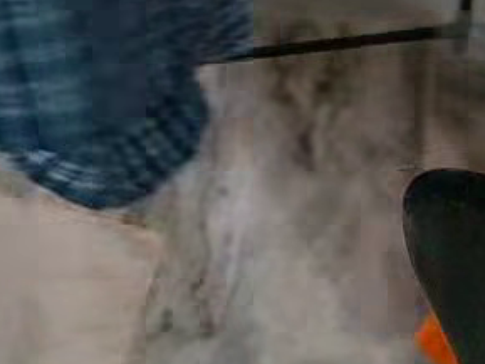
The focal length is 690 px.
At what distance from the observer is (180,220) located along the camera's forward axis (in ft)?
2.807

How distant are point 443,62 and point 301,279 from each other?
0.425 m

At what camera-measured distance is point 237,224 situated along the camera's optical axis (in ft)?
2.824

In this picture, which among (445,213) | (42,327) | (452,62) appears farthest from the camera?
(452,62)

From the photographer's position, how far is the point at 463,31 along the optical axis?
1.081 meters

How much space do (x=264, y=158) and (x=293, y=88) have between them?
0.438 feet

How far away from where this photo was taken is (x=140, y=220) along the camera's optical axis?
851 millimetres

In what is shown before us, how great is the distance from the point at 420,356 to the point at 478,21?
567mm

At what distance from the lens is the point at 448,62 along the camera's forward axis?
103.9 cm

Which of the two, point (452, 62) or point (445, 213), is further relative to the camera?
point (452, 62)

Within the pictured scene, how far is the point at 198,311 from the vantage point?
31.25 inches

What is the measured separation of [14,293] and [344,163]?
1.485 feet

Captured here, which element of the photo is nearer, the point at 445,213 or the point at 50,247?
the point at 445,213

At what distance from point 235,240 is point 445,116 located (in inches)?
13.98

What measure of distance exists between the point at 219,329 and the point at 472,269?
71.4 cm

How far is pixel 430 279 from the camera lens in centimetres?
10.1

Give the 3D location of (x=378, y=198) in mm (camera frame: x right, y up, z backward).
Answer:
(169, -20, -897)

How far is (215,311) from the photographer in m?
0.796

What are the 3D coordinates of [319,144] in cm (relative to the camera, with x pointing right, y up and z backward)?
(10.1, 5.1, -93.5)

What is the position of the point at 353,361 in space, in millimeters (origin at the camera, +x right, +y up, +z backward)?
(118, -196, -778)

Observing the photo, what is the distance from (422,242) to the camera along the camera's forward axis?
10.3cm

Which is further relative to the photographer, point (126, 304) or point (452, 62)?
point (452, 62)

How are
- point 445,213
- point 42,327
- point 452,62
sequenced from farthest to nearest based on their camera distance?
point 452,62 → point 42,327 → point 445,213
